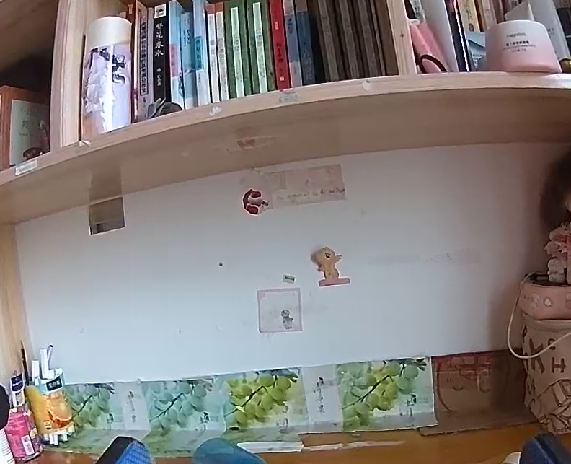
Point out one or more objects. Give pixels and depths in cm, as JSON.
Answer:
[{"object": "blue cup", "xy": [229, 463], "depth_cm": 48.6}]

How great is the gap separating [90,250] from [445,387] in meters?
0.684

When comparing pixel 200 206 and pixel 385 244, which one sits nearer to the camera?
pixel 385 244

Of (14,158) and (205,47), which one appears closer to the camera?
(205,47)

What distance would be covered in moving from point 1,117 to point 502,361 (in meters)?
0.964

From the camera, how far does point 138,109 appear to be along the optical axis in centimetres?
58.0

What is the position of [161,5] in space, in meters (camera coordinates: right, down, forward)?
(-0.192, -0.346, 0.593)

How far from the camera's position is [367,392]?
0.686 m

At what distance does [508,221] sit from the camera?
653 mm

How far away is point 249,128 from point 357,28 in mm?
218

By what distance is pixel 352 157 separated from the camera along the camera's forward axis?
27.64 inches

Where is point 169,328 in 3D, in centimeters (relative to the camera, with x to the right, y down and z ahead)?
(-20.6, 16.4, 75.4)

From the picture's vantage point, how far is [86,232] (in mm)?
791

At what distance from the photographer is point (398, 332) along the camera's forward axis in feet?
2.236

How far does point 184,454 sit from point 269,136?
1.629 ft

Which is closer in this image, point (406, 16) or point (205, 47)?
point (406, 16)

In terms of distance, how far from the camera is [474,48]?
1.395 feet

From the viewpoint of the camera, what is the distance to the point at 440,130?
56.3cm
